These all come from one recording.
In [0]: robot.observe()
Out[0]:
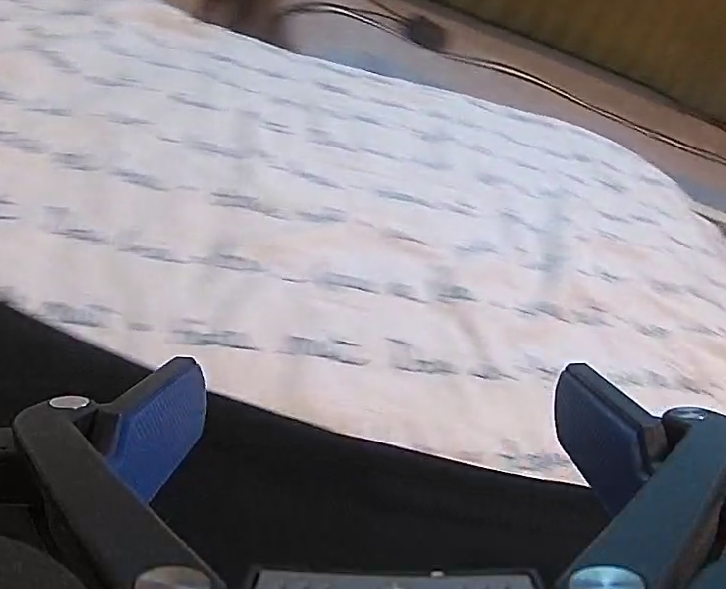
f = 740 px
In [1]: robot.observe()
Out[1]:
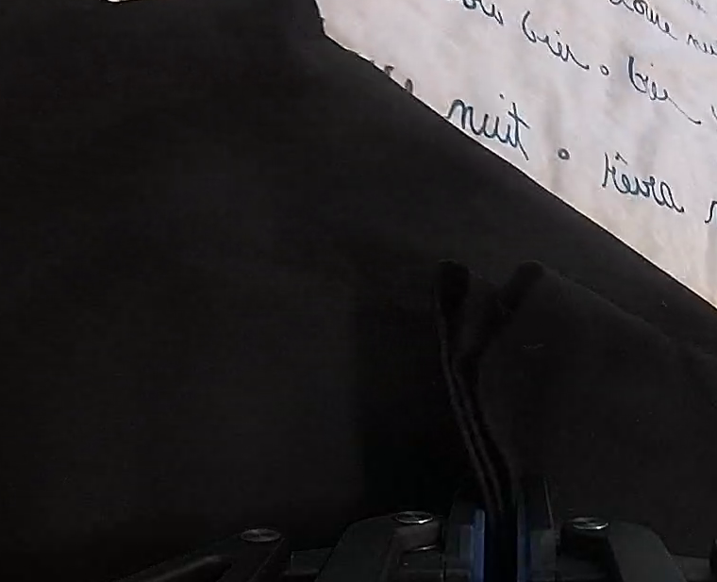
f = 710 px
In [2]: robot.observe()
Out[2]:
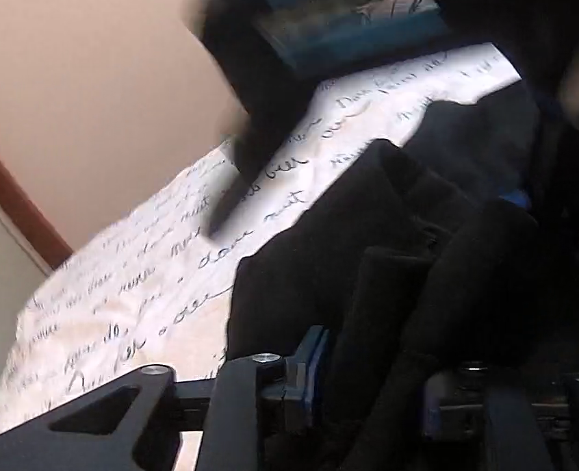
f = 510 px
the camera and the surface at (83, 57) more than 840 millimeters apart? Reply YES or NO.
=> YES
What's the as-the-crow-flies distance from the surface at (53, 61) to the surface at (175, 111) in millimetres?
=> approximately 396 millimeters
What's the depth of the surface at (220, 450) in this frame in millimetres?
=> approximately 74 millimeters
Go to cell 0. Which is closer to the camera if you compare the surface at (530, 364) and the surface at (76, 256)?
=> the surface at (76, 256)
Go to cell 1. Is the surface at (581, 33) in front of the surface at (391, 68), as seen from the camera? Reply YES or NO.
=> NO
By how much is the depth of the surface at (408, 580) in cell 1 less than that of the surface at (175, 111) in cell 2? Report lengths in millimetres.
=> 1291 millimeters
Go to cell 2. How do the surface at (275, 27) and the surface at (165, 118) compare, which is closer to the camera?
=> the surface at (275, 27)
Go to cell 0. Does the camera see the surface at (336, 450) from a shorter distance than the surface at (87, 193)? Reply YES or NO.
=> YES
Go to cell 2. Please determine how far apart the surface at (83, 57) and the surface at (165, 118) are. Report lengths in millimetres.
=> approximately 302 millimeters
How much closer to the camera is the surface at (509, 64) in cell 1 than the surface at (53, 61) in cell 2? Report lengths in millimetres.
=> 1055 millimeters
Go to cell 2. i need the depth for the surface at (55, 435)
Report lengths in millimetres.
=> approximately 73 millimeters
